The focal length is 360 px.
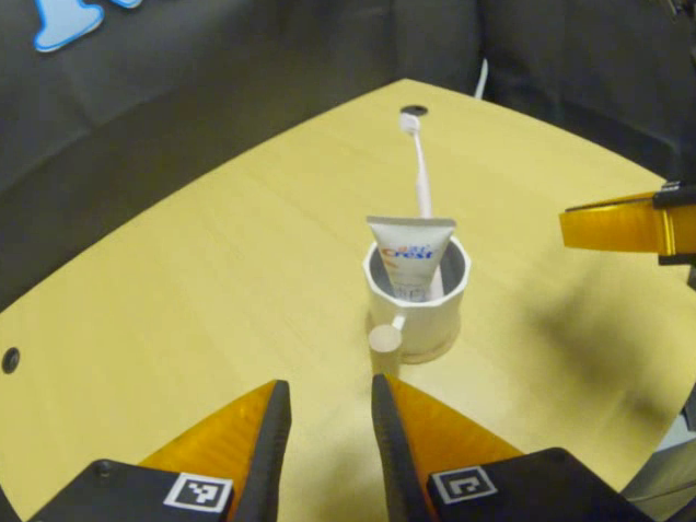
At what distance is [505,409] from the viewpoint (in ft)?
0.842

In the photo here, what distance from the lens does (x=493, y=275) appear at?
0.351 metres

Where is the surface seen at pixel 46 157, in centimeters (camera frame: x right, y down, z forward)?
(-44.3, -16.6, 34.4)

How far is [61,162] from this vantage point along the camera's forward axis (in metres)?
0.368

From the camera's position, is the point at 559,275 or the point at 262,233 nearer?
the point at 559,275

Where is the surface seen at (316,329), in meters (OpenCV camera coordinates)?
(-0.030, 0.078, 0.339)

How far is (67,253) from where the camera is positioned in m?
0.448

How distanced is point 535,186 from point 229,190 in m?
0.464

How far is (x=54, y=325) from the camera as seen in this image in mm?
373

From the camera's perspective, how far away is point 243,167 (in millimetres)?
550

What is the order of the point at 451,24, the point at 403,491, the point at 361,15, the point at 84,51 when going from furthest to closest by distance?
the point at 451,24 → the point at 361,15 → the point at 84,51 → the point at 403,491

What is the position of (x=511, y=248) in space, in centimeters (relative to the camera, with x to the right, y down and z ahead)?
(19.0, -1.3, 37.0)

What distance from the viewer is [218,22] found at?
0.388 m

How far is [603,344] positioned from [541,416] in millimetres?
109

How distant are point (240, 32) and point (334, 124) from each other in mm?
264

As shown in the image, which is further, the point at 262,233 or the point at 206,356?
the point at 262,233

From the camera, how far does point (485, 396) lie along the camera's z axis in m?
0.269

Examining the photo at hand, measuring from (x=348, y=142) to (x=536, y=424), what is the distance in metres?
0.527

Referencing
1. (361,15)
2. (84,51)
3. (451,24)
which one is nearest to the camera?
(84,51)

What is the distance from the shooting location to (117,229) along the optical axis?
0.495 m

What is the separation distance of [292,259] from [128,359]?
243 mm

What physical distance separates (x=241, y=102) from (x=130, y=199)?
0.267 m

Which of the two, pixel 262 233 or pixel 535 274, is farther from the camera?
pixel 262 233
